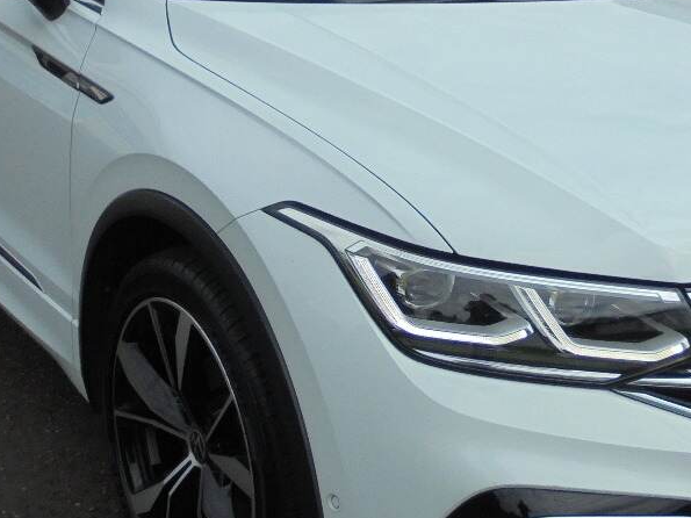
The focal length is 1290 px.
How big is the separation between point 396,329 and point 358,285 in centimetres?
10

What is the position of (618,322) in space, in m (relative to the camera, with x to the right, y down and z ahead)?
(0.44, 0.10, 2.05)

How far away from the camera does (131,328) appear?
2818 mm

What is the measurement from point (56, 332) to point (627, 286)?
1656 millimetres

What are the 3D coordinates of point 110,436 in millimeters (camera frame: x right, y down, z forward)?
(-539, 408, 3032)

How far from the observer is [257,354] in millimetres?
2330

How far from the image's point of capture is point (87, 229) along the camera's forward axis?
292 centimetres

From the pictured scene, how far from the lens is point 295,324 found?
7.27ft

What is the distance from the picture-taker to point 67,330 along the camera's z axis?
123 inches

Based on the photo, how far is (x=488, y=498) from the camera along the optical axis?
2008mm

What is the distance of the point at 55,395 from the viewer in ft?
13.0

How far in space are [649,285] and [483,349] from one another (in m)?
0.28

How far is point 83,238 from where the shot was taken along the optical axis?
9.71ft

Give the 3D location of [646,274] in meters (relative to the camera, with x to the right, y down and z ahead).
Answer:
(0.48, 0.02, 2.03)

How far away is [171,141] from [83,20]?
1.99 ft

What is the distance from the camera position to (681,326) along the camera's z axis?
2046 mm
